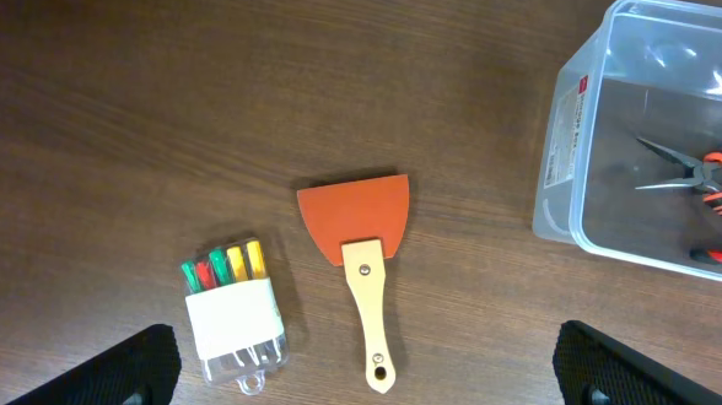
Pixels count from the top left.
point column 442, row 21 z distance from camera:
38.0 centimetres
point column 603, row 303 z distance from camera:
35.0 centimetres
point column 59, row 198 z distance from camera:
37.5 centimetres
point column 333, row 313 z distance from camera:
35.7 centimetres
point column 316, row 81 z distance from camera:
37.8 centimetres
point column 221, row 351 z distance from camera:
32.9 centimetres
